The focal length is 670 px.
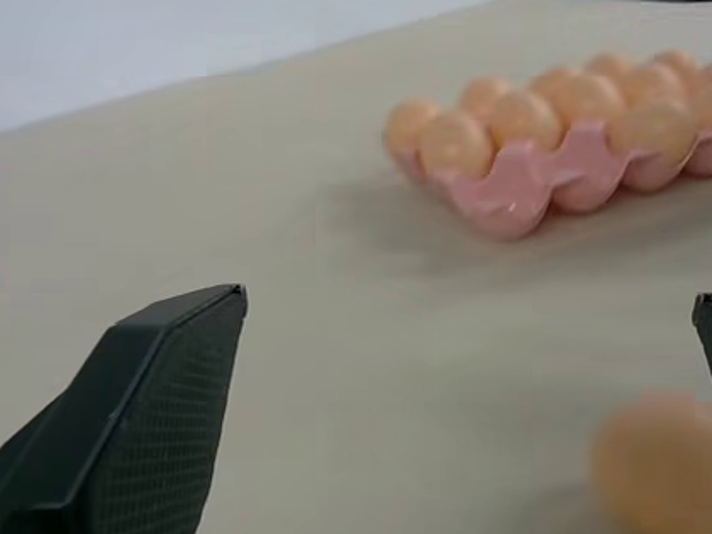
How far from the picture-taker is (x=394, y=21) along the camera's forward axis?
847mm

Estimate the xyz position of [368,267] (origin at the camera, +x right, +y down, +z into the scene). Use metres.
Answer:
(0.006, 0.000, 0.324)

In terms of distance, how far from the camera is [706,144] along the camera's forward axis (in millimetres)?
332

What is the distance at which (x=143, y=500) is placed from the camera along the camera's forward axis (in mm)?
70

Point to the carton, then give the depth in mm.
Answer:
(514, 185), 322 mm

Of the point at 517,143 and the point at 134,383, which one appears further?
the point at 517,143

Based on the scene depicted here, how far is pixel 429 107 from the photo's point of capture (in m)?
0.37

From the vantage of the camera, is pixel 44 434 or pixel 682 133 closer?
pixel 44 434

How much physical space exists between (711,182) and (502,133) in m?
0.12

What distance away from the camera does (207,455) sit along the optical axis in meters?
0.09

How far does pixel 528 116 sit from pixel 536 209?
0.194 ft

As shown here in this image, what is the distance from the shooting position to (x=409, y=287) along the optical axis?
302 mm

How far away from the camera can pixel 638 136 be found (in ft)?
1.06

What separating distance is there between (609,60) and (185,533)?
15.52 inches

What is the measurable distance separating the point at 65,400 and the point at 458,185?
27.2cm

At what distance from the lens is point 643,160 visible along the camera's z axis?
324 millimetres

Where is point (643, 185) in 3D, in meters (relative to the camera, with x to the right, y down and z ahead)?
(0.149, -0.043, 0.335)
